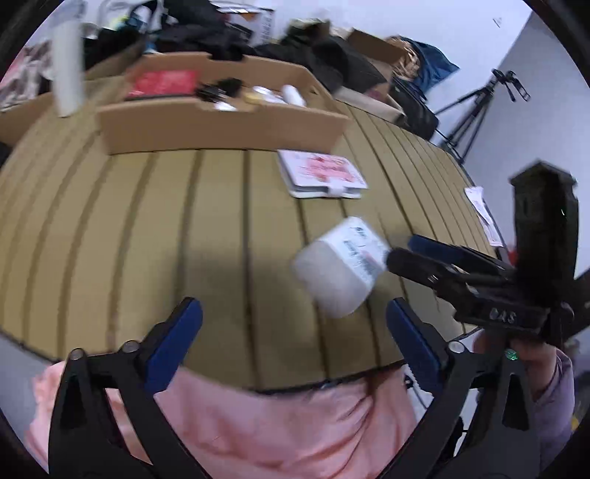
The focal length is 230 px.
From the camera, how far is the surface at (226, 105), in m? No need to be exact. 0.31 m
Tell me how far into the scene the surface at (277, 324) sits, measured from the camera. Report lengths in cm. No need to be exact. 18 cm
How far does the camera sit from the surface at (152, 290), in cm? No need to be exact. 16 cm
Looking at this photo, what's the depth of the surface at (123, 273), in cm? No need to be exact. 15 cm
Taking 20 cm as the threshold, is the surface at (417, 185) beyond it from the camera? yes
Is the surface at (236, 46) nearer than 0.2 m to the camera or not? no
